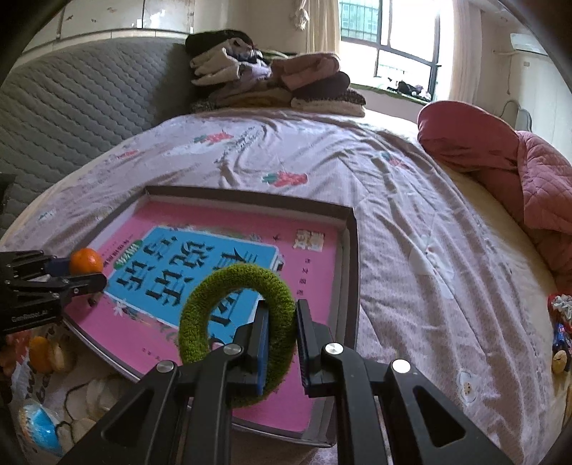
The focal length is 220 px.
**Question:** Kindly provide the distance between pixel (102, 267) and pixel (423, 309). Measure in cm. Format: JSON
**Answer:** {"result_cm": 31.0}

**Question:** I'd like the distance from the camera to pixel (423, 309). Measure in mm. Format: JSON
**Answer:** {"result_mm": 168}

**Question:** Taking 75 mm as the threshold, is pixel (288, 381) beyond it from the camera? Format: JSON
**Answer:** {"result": true}

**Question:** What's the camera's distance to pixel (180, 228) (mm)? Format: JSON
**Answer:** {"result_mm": 248}

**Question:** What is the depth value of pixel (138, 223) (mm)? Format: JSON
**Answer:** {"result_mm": 256}

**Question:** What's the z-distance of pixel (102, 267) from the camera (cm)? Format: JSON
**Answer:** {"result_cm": 16.1}

